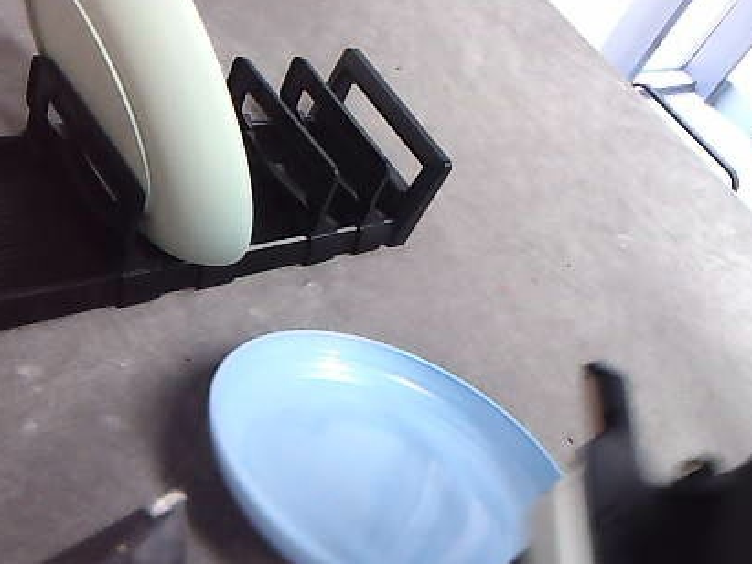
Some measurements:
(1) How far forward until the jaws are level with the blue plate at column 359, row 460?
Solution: 0.286 meters.
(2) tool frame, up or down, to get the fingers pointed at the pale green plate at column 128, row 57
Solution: Move the gripper up.
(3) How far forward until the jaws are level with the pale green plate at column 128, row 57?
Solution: 0.247 meters.
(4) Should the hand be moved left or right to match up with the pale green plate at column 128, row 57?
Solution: From what I can see, left.
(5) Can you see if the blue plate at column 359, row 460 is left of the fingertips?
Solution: yep
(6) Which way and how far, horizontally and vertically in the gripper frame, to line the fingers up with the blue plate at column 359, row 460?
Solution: You'd move 0.077 meters left and 0.158 meters down.
